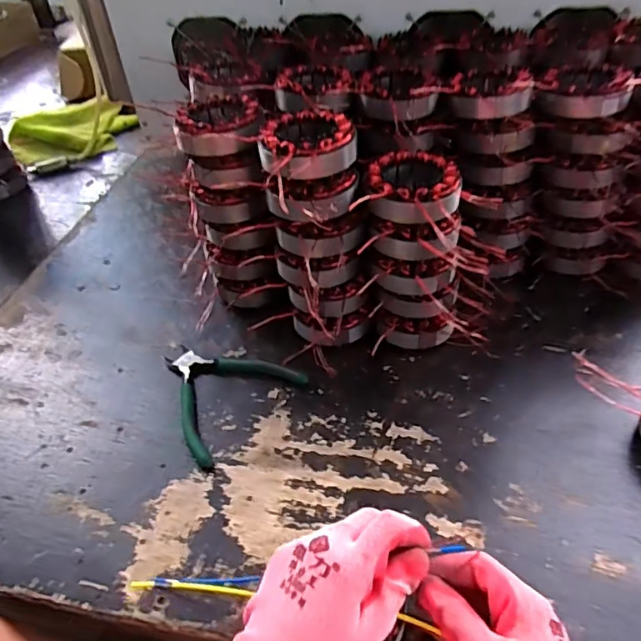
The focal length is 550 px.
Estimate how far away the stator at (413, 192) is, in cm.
50.9
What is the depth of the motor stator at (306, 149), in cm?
49.5
